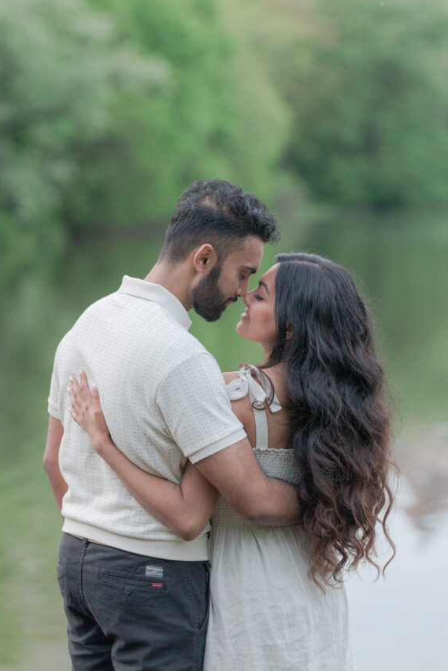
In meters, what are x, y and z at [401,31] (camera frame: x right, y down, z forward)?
(9.06, -15.46, 52.72)

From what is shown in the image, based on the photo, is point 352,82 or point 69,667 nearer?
point 69,667

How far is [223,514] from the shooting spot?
2584 millimetres

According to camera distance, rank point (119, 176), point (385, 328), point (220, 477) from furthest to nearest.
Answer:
point (119, 176) > point (385, 328) > point (220, 477)

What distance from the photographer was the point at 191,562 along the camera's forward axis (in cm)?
250

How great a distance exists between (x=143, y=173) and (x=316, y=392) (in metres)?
33.8

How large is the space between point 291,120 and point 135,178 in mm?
19186

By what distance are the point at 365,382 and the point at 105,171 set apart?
3291cm

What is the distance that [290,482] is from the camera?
8.38ft

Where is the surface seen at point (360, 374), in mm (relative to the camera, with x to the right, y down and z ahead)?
(349, 98, 2618)

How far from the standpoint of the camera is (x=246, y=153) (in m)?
42.6

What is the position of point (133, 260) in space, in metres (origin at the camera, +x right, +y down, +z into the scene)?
(-2.14, -1.77, 24.43)

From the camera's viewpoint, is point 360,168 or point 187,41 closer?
point 187,41

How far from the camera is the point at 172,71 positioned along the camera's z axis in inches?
1422

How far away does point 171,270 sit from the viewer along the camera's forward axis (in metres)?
2.58

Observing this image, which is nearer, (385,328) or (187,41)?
(385,328)

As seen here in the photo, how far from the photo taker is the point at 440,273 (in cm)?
2372

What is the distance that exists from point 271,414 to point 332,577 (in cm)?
46

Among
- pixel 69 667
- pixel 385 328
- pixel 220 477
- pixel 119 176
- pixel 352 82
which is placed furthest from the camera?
pixel 352 82

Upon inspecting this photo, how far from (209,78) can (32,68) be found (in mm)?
16052

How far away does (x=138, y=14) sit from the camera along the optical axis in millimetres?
35833

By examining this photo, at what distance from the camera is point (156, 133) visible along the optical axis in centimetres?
3564

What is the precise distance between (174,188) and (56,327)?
24.0 m
